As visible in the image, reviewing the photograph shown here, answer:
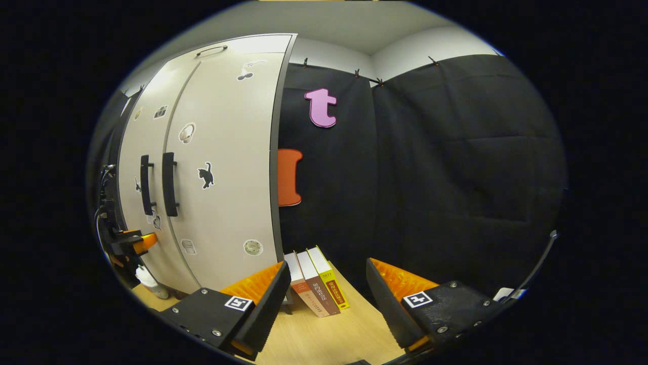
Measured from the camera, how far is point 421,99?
2.157 feet

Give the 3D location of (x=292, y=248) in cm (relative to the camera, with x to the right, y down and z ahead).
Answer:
(-17.5, 37.6, 79.6)

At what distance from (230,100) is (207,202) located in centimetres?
24.7

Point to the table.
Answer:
[324, 339]

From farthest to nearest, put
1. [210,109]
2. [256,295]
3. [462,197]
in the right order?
[462,197] > [210,109] > [256,295]

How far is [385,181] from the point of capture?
0.916 meters

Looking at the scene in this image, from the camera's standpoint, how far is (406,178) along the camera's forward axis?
792 mm

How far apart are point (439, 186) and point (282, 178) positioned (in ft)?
2.435

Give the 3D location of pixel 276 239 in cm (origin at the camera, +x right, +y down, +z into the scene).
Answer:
(-10.5, 12.6, 31.6)

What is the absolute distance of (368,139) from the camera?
0.914 meters

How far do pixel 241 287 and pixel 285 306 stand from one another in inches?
21.40

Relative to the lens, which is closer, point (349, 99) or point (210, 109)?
point (210, 109)

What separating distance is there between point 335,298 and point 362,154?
81.5 cm

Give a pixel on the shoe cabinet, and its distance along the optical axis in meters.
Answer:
[223,167], 0.268 meters

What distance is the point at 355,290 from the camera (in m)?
0.531

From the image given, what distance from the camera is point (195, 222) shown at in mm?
252

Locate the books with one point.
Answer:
(316, 284)

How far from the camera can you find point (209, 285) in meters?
0.260

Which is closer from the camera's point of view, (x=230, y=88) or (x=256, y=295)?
(x=256, y=295)

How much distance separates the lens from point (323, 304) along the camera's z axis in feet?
1.194
